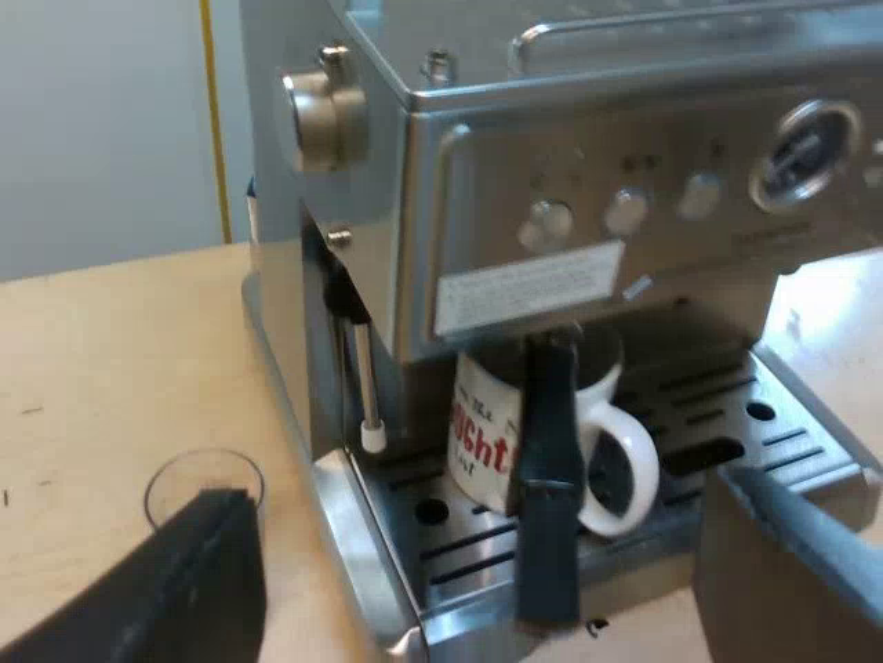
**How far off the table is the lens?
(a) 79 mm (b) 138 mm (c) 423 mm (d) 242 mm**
c

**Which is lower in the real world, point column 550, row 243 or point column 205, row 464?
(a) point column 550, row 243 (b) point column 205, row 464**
b

